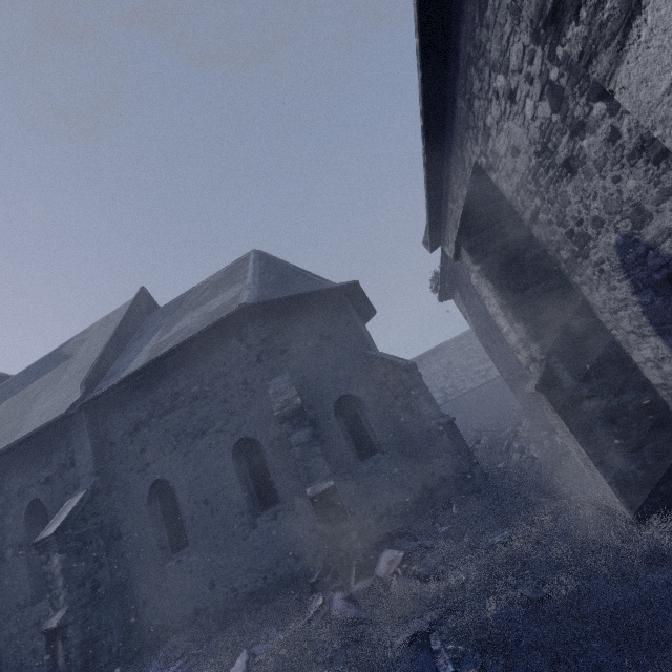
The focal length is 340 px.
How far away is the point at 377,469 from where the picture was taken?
894cm

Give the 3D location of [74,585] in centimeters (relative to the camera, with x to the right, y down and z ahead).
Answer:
(-621, 591, 797)

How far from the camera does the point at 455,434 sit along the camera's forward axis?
9078mm

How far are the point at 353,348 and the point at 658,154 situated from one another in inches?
324

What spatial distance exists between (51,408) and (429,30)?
14.0m

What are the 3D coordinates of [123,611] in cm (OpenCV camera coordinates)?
(-542, 702, 856)

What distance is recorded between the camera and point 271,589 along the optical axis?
8.02m

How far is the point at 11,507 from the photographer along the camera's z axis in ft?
33.7

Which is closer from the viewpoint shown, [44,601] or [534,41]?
[534,41]

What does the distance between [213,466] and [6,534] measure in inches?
280

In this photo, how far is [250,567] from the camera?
8258mm

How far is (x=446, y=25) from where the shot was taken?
4457mm

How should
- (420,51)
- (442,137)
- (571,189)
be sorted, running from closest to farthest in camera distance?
(571,189) → (420,51) → (442,137)

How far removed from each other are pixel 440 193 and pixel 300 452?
677cm

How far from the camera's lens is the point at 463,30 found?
4.25m

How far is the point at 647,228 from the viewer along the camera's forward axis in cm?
324

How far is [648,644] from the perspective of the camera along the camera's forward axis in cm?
266

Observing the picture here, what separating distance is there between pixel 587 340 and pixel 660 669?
3482 mm

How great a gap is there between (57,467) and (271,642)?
853 cm

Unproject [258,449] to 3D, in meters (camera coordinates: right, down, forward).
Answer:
(-2.08, 3.07, 9.05)

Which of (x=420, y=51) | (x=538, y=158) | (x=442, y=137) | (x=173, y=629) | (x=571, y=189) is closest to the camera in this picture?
(x=571, y=189)

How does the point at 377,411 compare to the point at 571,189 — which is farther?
the point at 377,411

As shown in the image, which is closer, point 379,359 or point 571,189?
point 571,189
